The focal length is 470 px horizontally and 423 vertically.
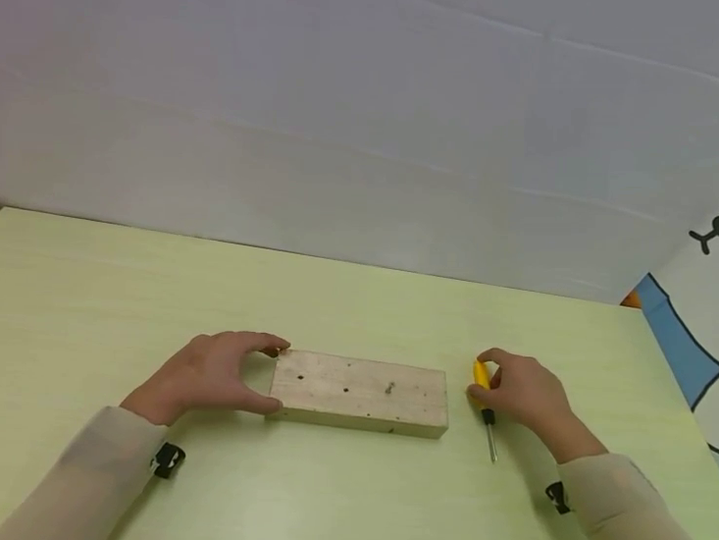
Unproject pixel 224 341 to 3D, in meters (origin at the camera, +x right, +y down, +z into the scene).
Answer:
(-0.140, 0.082, 0.493)

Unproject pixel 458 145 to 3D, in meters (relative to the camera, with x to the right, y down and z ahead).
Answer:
(0.120, -0.167, 0.561)

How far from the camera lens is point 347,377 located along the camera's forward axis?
53.9cm

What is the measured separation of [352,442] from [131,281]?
355mm

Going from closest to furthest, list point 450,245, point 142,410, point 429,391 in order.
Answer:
point 142,410 < point 429,391 < point 450,245

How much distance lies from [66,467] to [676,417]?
0.682 m

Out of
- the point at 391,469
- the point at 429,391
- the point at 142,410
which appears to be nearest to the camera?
the point at 142,410

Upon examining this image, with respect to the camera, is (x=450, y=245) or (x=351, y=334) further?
(x=450, y=245)

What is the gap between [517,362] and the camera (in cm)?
53.2

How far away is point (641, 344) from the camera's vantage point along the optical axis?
0.695 m

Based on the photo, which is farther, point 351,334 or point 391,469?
point 351,334

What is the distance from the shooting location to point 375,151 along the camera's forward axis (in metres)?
0.567

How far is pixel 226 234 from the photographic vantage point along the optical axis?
2.185 feet

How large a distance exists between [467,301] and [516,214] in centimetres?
15.9

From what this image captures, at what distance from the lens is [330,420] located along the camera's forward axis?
1.702 feet

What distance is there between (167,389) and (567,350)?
0.523 m

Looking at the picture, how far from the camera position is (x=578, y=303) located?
2.464 feet

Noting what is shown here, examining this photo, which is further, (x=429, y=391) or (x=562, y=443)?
(x=429, y=391)

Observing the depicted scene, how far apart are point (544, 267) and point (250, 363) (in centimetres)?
45.6

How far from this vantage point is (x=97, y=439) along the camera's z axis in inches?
14.84

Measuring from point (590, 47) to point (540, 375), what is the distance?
0.391 metres

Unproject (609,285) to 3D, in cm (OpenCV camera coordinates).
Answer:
(40.0, 2.7, 73.8)

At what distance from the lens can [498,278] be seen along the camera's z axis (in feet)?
2.396
